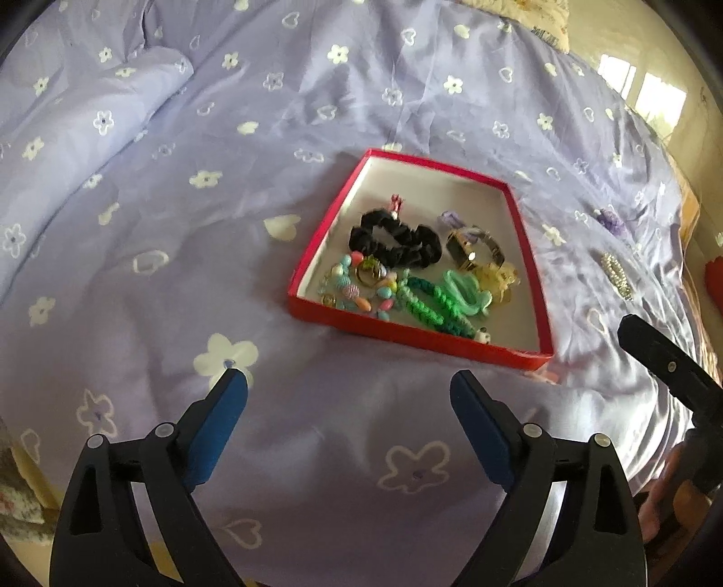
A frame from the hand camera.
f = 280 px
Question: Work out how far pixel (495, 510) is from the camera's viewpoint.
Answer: Approximately 0.111 m.

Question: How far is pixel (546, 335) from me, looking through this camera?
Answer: 0.186 m, roughly.

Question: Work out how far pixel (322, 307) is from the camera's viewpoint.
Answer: 0.193 m or so.

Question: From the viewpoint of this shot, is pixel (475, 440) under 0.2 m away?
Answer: Yes.

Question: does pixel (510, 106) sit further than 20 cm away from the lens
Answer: Yes.

